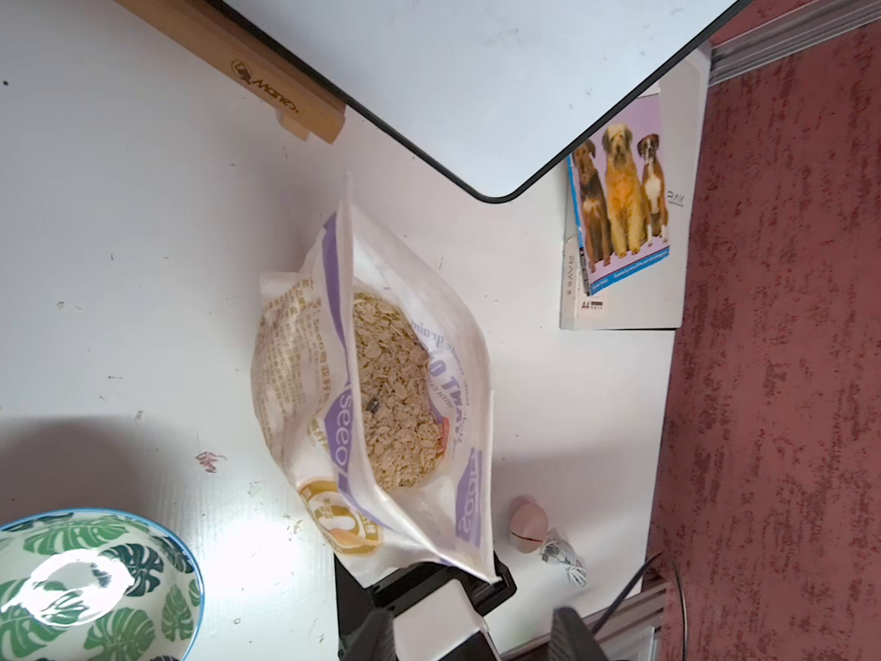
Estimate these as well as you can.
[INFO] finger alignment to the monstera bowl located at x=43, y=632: left by 24.7 cm, down by 14.6 cm
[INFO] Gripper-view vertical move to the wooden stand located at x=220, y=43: up
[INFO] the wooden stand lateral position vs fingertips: left by 13.2 cm
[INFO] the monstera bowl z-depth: 25.1 cm
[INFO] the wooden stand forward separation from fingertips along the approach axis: 21.6 cm
